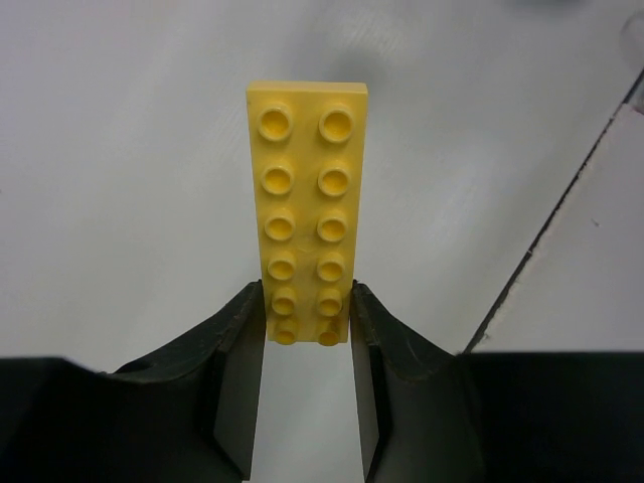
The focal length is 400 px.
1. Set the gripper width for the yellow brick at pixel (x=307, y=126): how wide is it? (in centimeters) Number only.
3.0
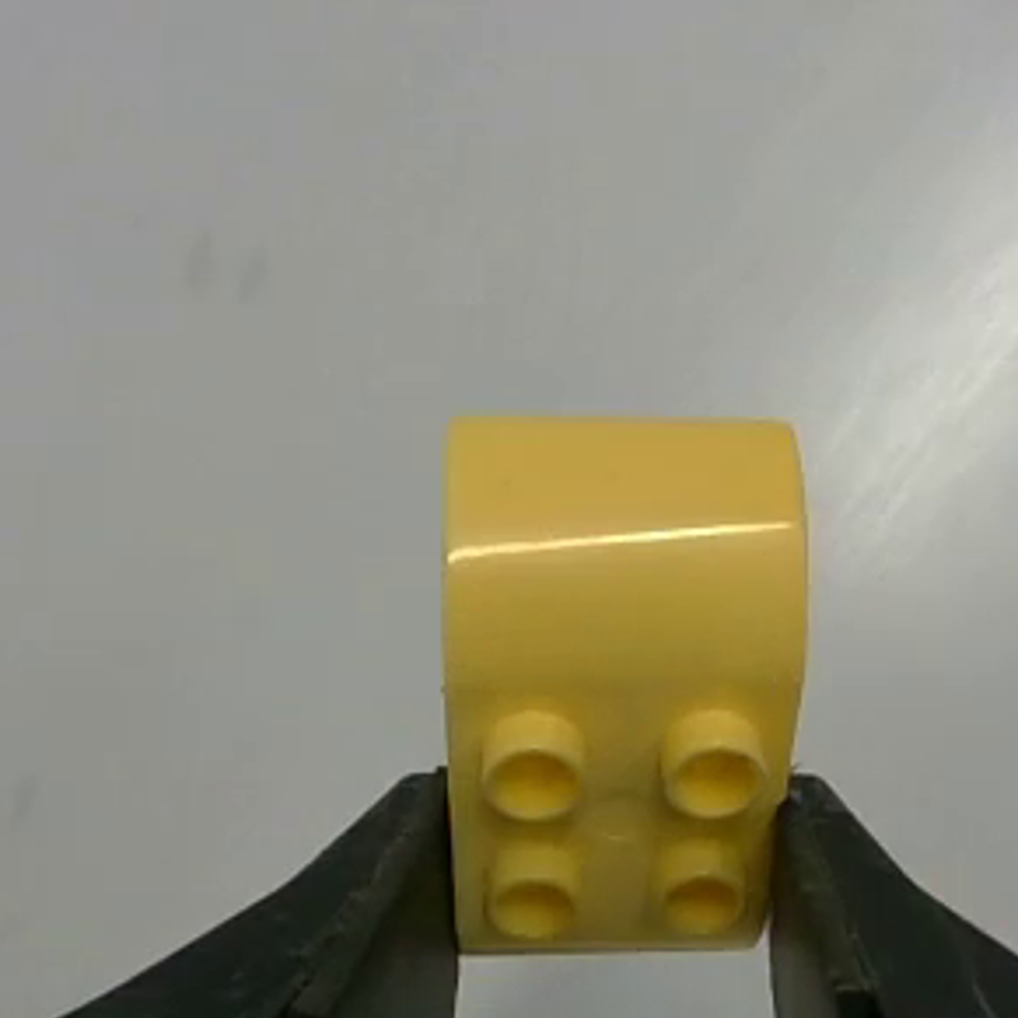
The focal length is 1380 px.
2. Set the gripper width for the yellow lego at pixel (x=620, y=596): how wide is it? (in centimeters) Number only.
3.1
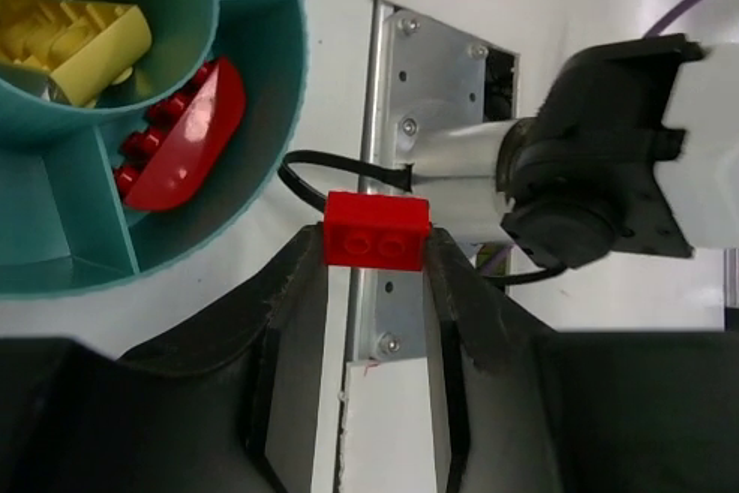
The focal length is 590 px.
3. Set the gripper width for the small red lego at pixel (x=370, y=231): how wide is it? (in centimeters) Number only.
2.4
